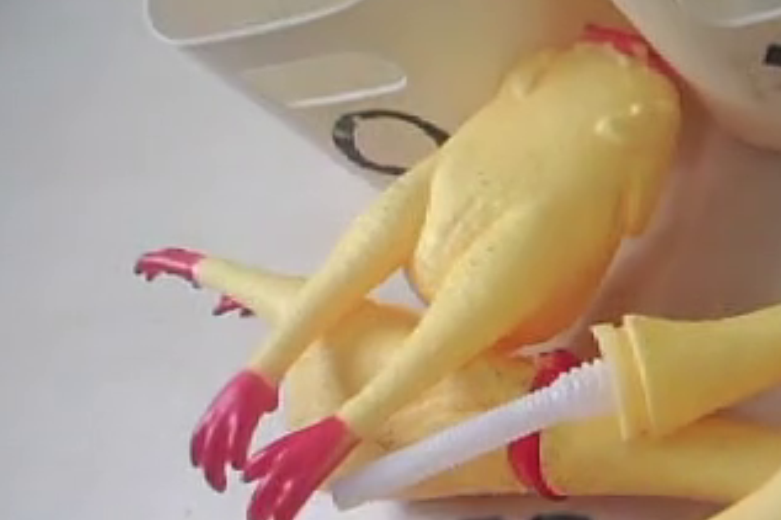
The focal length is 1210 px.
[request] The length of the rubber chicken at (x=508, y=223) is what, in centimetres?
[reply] Around 20.8 cm, longest side.
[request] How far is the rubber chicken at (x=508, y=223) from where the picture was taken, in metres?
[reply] About 0.421 m from the camera.
